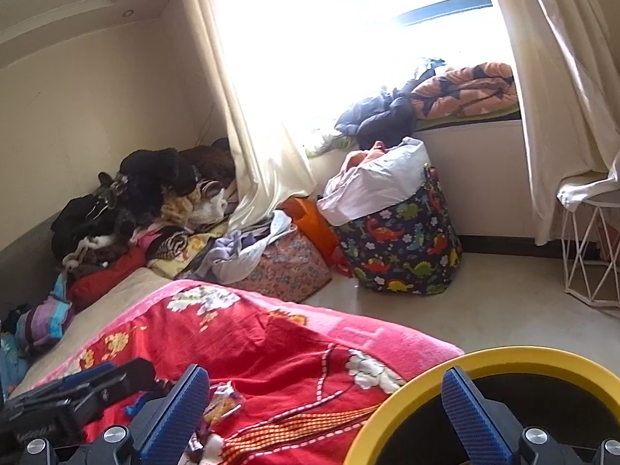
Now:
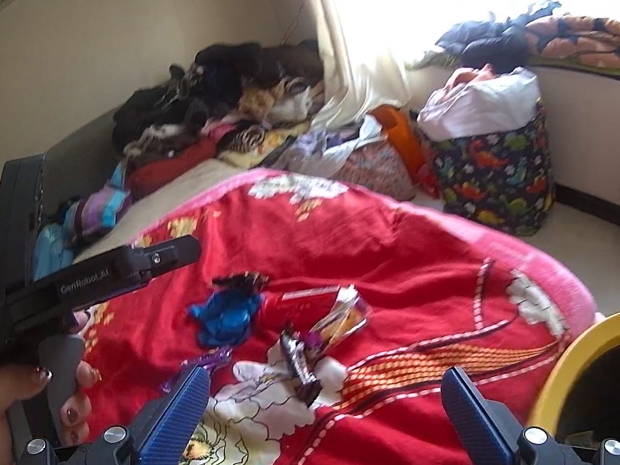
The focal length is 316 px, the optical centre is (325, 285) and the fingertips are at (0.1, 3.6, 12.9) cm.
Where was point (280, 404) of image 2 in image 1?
out of view
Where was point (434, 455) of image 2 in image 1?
out of view
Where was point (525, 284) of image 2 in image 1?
[361, 359]
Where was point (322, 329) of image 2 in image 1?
[205, 415]
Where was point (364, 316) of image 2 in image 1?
[239, 402]
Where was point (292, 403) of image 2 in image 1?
[189, 464]
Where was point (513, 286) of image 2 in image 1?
[350, 362]
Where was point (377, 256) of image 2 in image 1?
[254, 355]
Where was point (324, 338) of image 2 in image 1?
[207, 421]
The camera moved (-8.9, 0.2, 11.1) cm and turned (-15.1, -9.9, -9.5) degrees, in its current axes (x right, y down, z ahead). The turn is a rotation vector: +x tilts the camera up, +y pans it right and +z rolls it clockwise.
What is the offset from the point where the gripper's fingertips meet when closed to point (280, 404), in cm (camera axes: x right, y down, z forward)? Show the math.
Same point in image 1: out of view, so can't triangulate
Estimated depth ≈ 21.4 cm
Right of the camera ≈ -3.2 cm
Down from the camera ≈ 8.6 cm
From the fingertips = (right, down, depth) − fingertips = (-3.2, 8.6, 21.4) − (0.1, 3.6, 12.9) = (-3.3, 5.0, 8.5) cm
Between the fingers? no
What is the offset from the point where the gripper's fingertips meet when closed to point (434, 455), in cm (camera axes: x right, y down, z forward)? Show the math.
Same point in image 1: out of view, so can't triangulate
Estimated depth ≈ 17.5 cm
Right of the camera ≈ 7.1 cm
Down from the camera ≈ 11.1 cm
From the fingertips = (right, down, depth) − fingertips = (7.1, 11.1, 17.5) − (0.1, 3.6, 12.9) = (7.0, 7.5, 4.6) cm
Between the fingers? no
